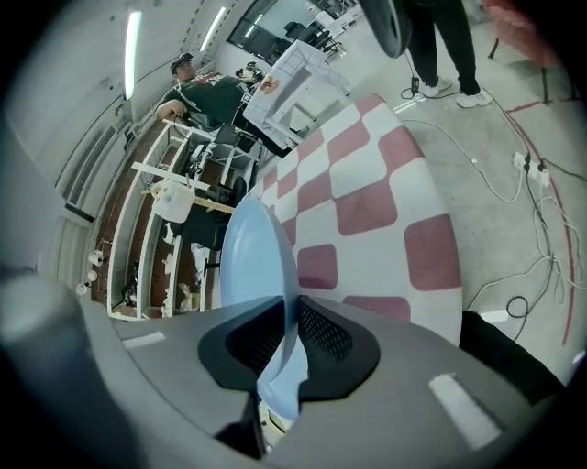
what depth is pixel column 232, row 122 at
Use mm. Looks like 941 mm.
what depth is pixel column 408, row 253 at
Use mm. Looks like 123 mm.
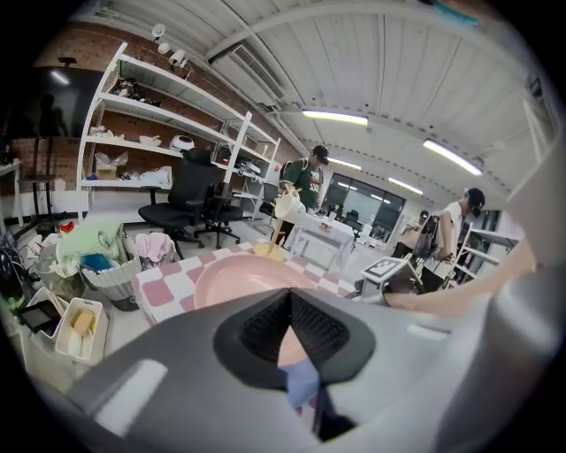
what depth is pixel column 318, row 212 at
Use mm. Looks like 1529 mm.
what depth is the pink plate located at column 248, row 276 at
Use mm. Looks like 279 mm.
